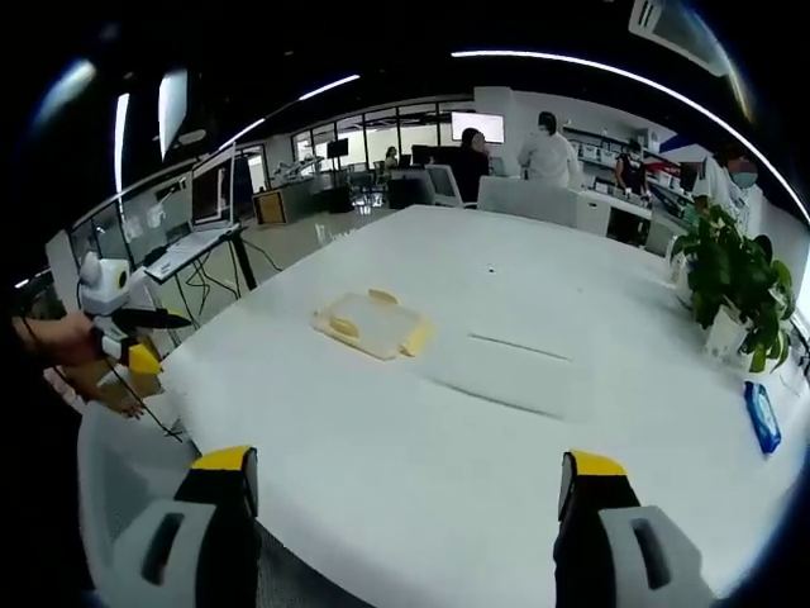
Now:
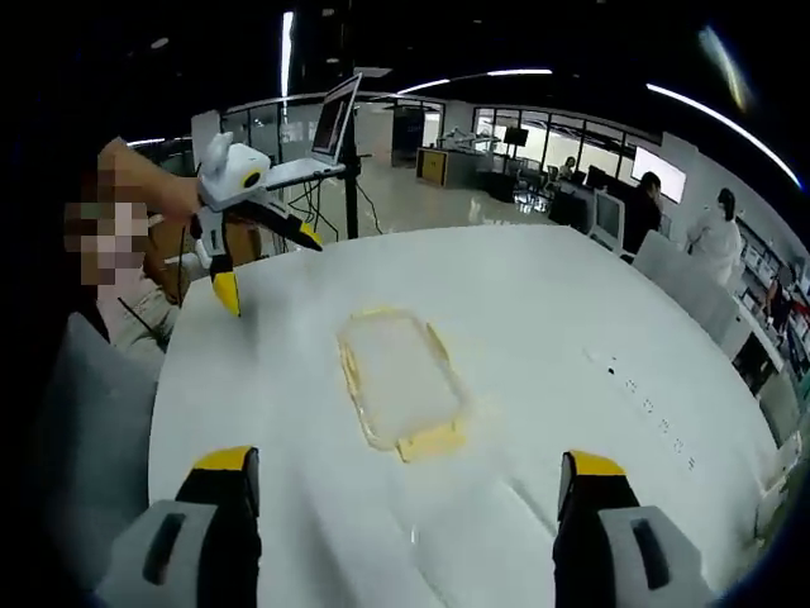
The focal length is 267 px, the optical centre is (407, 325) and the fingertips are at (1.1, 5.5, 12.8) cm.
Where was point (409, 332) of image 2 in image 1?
[360, 301]
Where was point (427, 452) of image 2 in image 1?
[420, 344]
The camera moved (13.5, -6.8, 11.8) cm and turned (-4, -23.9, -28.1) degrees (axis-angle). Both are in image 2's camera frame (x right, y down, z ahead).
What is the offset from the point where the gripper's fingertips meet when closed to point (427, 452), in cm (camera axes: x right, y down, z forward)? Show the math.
In image 1: (420, 344)
Lens distortion: small
With the camera's turn undone = (420, 344) rotated by (4, 23.9, 28.1) degrees = (528, 360)
Shift in x = 528 - 427 = 101 px
Pixels from centre = 528 - 407 = 121 px
Depth = (focal length × move right - pixels from centre × move ahead) / shift = (267 × 13.5 - 121 × 11.8) / 101 = (3604.5 - 1427.8) / 101 = 2176.7 / 101 = 21.6 cm
Right of the camera ≈ 1.7 cm
Down from the camera ≈ 11.3 cm
From the fingertips = (right, down, depth) - fingertips = (1.7, 11.3, 21.6) - (1.1, 5.5, 12.8) = (0.6, 5.8, 8.8) cm
If I closed now, would that point be between the fingertips? no
